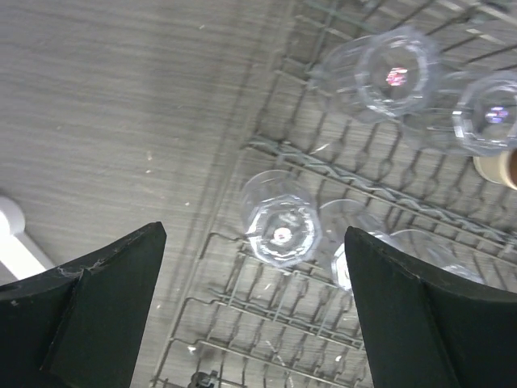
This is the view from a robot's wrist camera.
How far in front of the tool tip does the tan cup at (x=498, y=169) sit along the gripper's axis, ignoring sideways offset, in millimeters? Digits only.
139
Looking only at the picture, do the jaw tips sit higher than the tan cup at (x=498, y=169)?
no
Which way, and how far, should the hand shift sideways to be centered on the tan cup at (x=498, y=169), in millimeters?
right: 242
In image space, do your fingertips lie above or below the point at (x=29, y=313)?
above
